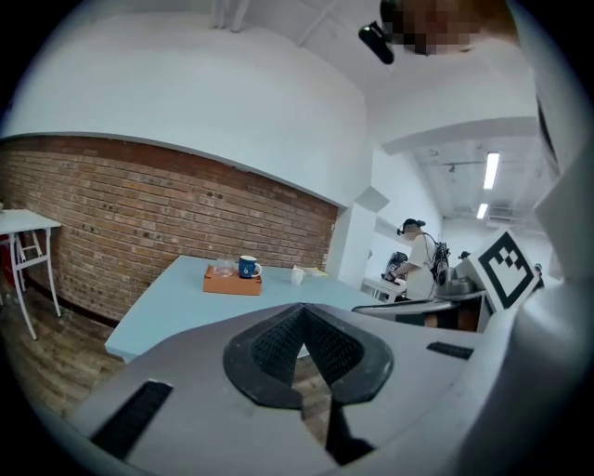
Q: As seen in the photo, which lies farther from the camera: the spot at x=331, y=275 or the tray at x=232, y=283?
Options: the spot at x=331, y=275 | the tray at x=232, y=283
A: the spot at x=331, y=275
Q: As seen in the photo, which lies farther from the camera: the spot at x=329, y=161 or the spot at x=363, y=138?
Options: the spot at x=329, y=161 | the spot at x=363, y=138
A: the spot at x=363, y=138
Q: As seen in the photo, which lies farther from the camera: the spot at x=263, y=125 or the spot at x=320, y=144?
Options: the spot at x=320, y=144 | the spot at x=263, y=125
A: the spot at x=320, y=144
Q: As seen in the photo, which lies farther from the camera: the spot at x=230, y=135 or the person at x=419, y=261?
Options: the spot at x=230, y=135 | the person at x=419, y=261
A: the person at x=419, y=261
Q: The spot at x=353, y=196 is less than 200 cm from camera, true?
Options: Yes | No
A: Yes
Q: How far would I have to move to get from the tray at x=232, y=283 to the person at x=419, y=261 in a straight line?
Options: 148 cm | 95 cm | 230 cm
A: 148 cm
